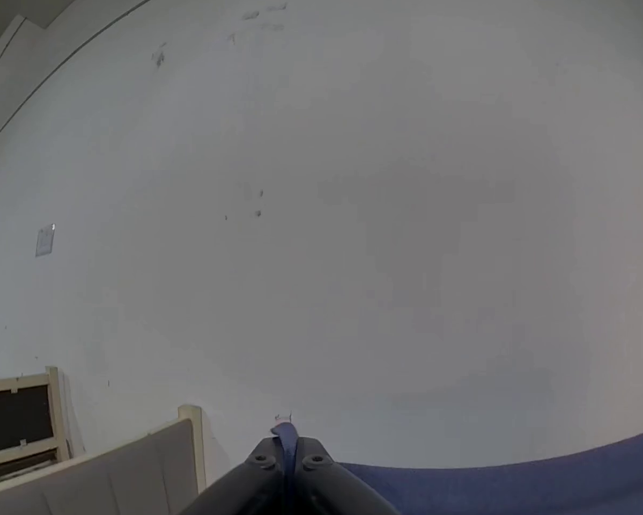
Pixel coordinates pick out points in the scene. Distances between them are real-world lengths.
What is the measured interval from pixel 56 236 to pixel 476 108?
1772 mm

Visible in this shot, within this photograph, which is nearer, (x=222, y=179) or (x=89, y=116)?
(x=222, y=179)

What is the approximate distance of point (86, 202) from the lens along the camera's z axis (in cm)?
107.7

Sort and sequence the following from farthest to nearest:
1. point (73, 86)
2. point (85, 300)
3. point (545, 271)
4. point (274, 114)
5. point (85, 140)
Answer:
point (73, 86)
point (85, 140)
point (85, 300)
point (274, 114)
point (545, 271)

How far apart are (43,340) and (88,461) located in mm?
1155

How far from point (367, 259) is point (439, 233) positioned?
17.7 centimetres

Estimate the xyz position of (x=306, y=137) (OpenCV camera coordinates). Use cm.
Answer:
(-3.5, -33.3, 80.6)

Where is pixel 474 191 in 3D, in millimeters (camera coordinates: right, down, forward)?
(361, -164, 662)

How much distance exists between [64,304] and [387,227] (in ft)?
4.44

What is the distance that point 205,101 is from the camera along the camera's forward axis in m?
0.95

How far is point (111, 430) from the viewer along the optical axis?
84.2cm

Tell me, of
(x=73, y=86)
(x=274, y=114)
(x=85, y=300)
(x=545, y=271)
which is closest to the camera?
(x=545, y=271)

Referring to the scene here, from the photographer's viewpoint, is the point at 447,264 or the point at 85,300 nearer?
the point at 447,264

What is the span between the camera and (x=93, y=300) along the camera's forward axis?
959 millimetres

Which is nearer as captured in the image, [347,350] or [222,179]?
[347,350]

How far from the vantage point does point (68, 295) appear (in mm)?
1019

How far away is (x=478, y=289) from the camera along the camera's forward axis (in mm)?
627

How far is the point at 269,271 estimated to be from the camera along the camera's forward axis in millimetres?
768

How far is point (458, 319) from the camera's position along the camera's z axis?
2.062 ft

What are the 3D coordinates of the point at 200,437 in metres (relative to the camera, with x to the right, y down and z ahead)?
(-0.345, 0.515, 0.723)

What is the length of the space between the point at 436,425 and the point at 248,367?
49.3 cm

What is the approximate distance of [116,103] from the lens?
115.2 centimetres

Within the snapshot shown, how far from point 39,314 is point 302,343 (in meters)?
1.46
